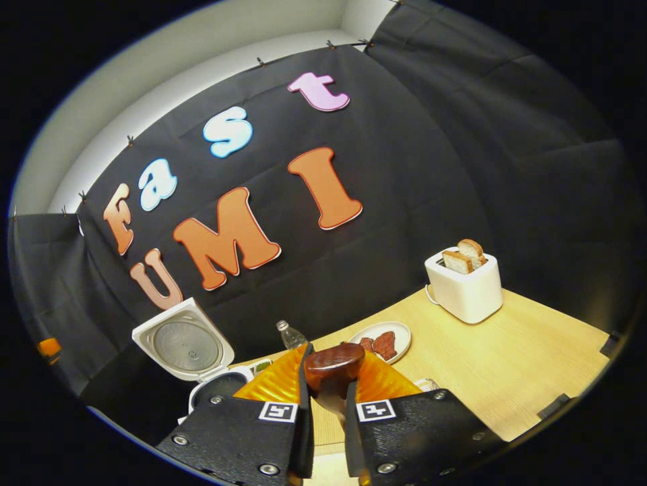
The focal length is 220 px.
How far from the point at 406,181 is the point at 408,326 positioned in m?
0.568

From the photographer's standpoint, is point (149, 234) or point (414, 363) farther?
point (149, 234)

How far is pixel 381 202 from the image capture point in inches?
28.83

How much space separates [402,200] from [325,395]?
754mm

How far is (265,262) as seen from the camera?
74.3 cm

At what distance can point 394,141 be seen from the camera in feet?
2.298

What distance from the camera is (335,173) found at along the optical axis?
715 mm

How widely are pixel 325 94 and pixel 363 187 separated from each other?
46.5 centimetres

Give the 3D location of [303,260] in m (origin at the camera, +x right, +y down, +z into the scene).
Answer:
(-0.070, 0.071, 0.752)

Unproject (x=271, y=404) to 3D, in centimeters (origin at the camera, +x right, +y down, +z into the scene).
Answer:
(-2.1, 7.5, 6.3)

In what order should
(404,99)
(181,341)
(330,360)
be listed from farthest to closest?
(404,99), (181,341), (330,360)

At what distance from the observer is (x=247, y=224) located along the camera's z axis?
2.362 feet

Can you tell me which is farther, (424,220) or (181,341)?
(424,220)

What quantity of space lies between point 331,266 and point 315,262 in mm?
59

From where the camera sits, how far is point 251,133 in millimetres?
677

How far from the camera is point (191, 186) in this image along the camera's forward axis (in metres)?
0.693

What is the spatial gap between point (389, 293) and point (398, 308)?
0.256 feet

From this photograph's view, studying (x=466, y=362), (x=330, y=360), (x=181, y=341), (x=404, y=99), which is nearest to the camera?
(x=330, y=360)

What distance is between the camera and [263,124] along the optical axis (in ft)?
2.212

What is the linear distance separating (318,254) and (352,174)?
13.37 inches

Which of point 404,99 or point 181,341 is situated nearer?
point 181,341

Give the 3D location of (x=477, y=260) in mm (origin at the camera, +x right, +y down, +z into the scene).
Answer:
(369, 46, 421)

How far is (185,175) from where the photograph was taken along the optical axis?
686 mm
